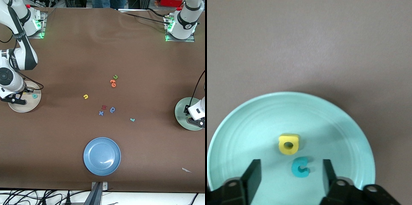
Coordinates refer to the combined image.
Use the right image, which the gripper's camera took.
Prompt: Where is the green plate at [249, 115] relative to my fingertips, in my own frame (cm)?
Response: left by 5.2 / up by 4.6 / forward by 3.6

